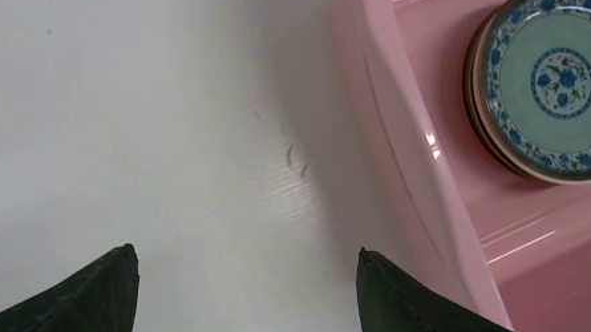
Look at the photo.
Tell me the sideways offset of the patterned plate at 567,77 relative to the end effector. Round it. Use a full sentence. Seen from the wrist camera, the patterned plate at 567,77 is offset from the fingertips by 23cm to the right.
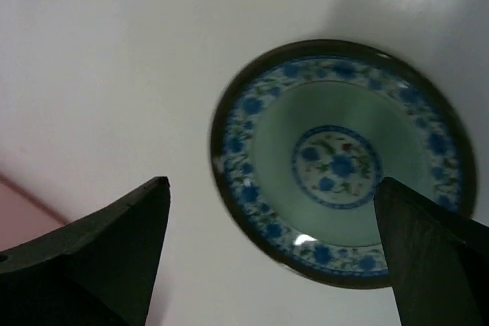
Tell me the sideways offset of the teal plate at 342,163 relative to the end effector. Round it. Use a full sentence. Seen from the wrist camera, the teal plate at 342,163 is offset from the fingertips by 4cm to the right.
